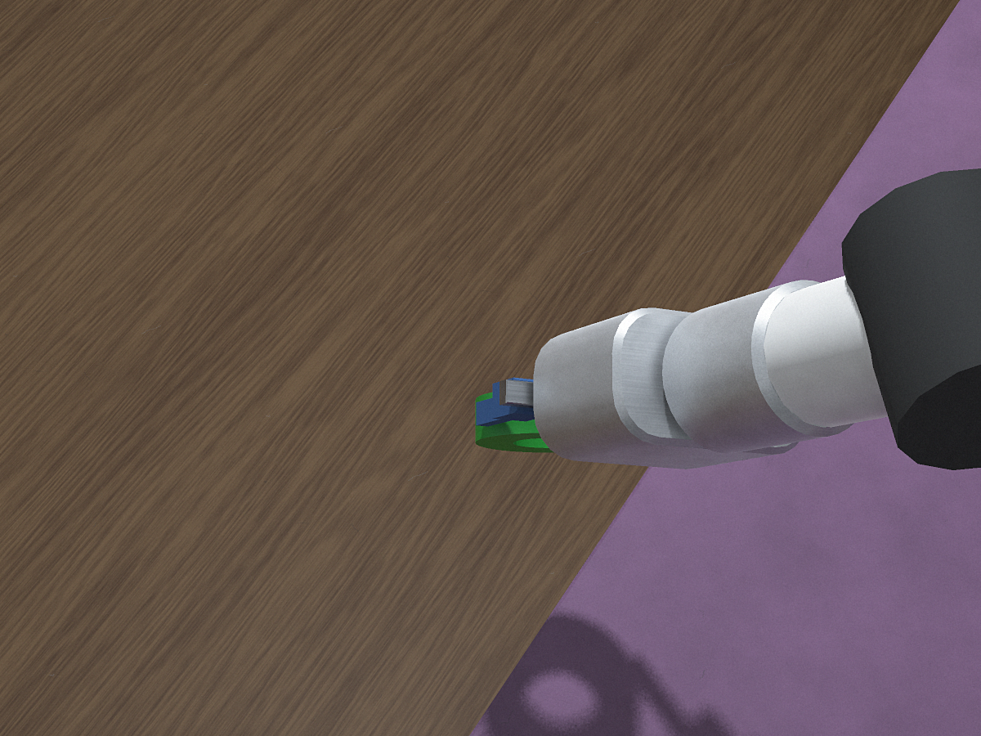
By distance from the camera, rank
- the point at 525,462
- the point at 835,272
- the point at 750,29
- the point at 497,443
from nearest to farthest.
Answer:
1. the point at 497,443
2. the point at 835,272
3. the point at 525,462
4. the point at 750,29

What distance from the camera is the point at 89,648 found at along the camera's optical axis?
5.576 feet

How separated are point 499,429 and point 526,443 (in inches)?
1.50

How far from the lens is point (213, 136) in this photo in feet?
6.868

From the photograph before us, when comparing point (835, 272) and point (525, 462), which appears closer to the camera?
point (835, 272)

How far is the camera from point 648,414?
2.011 ft

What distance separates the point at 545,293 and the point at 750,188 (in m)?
0.301

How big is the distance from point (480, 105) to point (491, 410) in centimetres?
146.8

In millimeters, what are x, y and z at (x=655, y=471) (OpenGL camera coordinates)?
(83, -52, -853)

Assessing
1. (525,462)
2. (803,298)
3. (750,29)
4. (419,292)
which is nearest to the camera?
(803,298)

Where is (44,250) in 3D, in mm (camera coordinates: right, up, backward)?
(-527, 139, -1989)

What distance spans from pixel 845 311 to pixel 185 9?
1.819m

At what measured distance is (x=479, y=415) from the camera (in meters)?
0.711

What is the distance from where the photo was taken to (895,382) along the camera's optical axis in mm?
501

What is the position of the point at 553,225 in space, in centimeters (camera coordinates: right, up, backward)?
(7.5, 17.1, -201.8)

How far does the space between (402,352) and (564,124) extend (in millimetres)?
400

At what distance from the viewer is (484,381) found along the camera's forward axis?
188.9 cm

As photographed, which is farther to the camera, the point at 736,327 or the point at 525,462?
the point at 525,462

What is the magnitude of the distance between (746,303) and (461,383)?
4.282ft

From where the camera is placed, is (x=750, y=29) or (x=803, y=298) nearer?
(x=803, y=298)

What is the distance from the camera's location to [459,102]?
6.990 feet

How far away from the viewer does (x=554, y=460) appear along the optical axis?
1831mm

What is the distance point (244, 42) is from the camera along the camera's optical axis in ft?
7.174
